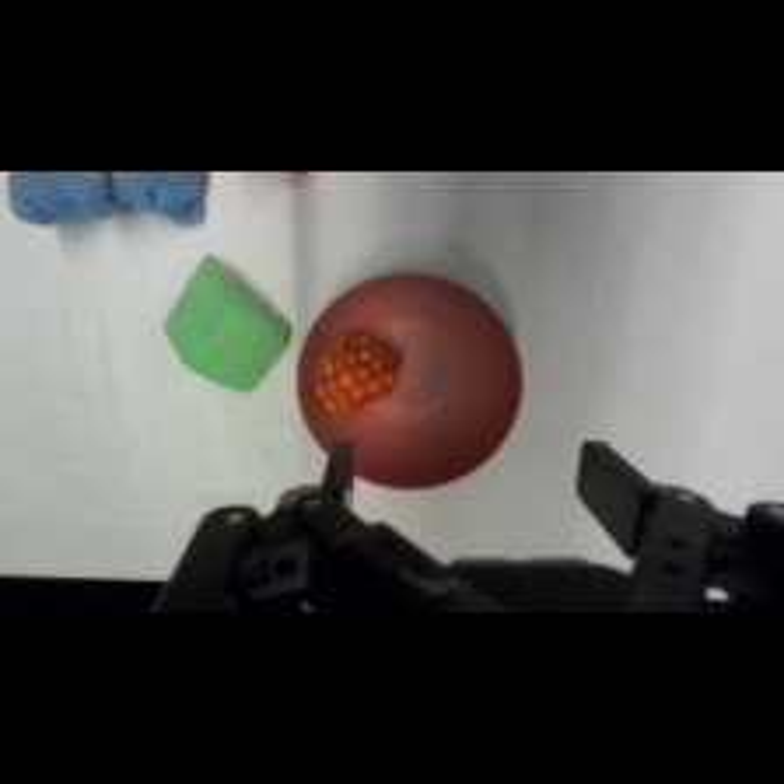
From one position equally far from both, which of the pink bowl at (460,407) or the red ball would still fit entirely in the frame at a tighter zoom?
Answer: the red ball
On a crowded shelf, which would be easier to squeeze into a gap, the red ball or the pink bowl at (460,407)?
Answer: the red ball
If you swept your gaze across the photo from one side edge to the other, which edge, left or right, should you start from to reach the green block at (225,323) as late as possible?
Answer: right
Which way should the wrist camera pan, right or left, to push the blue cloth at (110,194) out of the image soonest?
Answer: right
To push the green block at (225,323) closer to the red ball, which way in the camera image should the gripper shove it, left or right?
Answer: right
